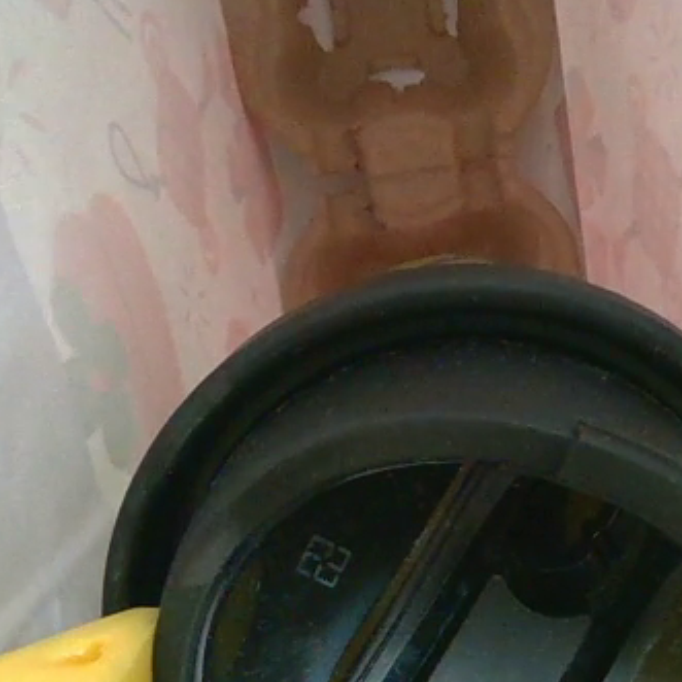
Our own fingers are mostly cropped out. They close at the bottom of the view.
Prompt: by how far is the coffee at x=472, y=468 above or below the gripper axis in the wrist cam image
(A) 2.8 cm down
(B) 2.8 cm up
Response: B

